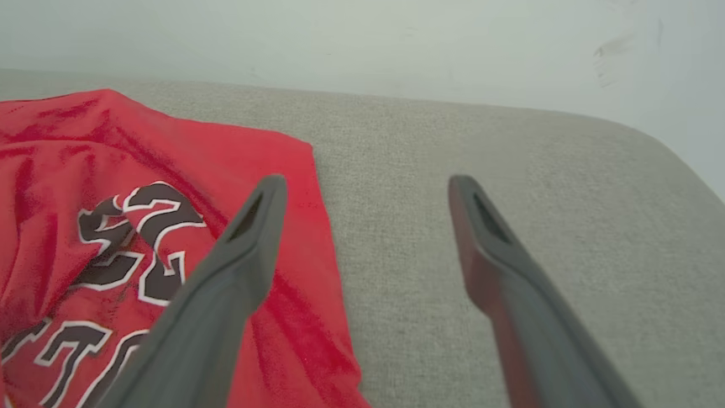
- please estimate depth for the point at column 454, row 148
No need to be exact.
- About 34 centimeters
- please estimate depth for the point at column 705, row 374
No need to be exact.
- About 21 centimeters
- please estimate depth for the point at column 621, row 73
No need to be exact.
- About 53 centimeters
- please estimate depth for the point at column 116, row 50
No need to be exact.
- About 55 centimeters
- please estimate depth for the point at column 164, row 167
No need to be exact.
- About 25 centimeters
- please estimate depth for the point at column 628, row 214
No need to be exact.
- About 29 centimeters
